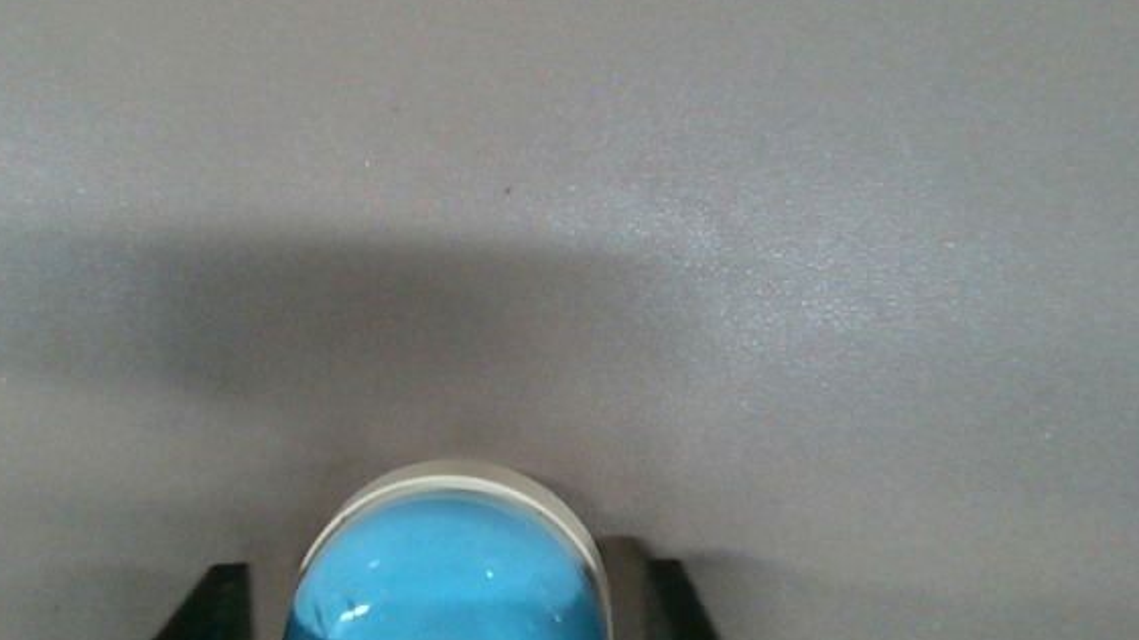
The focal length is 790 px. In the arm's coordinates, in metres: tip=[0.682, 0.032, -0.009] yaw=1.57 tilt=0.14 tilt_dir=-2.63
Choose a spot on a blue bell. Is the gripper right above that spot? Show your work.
Blue bell: pixel (447, 628)
Where the gripper would land: (446, 586)
Offset right in the image ≈ 0.006 m
Offset up in the image ≈ 0.008 m (as if seen from straight overhead; perspective puts the point's pixel below the landing spot)
Image right, in the arm's axes = (cos(yaw), sin(yaw)) = (cos(1.57), sin(1.57)) = (0.001, 1.000)
Image up, in the arm's axes = (-sin(yaw), cos(yaw)) = (-1.000, 0.001)
Move = offset right * image right + offset up * image up = 0.006 * (0.001, 1.000) + 0.008 * (-1.000, 0.001) = (-0.008, 0.006) m
Goal = tip + move = (0.682, 0.032) + (-0.008, 0.006) = (0.674, 0.038) m
Distance to move = sqrt((-0.008)^2 + 0.006^2) = 0.010 m
Lined up (within 0.02 m)? 0.010 < 0.02, so yes
